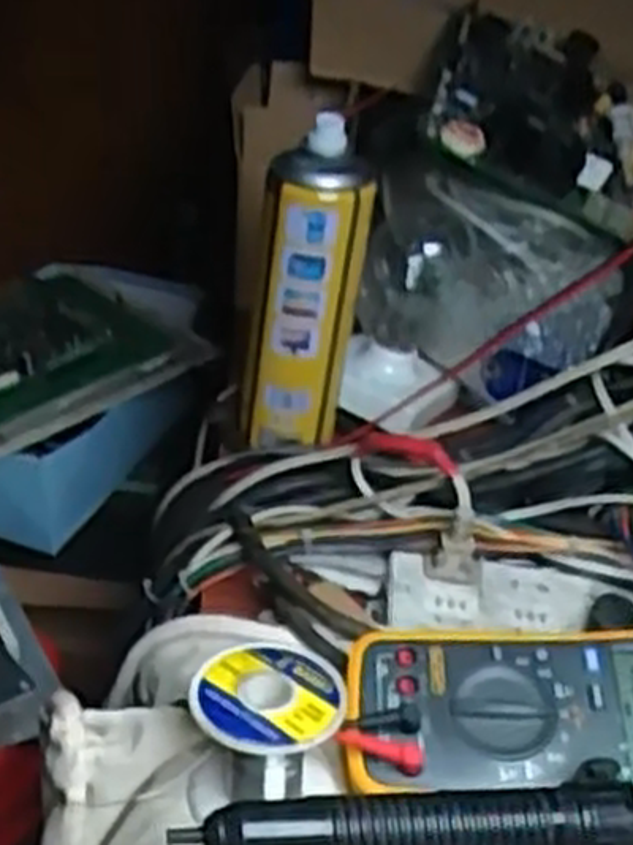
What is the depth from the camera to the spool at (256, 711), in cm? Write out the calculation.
Edges: (186, 701), (346, 701)
True span across the view: about 7.0 cm
Span in the image = 346 - 186 = 160 px
Focal length: about 1170 px
Depth = focal length * true span / span in the image = 1170 * 7.0 / 160 = 51.2 cm
